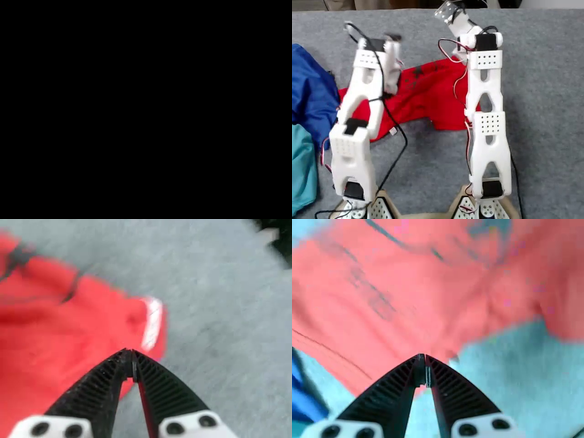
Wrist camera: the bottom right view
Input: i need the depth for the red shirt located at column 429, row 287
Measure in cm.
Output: Maybe 15.5 cm.
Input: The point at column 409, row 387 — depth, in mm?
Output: That's 108 mm.
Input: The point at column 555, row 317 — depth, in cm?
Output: Its depth is about 16.5 cm.
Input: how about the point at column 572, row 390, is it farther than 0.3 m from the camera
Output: nope
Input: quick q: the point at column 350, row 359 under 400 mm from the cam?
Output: yep
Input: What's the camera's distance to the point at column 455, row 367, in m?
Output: Its depth is about 0.198 m.
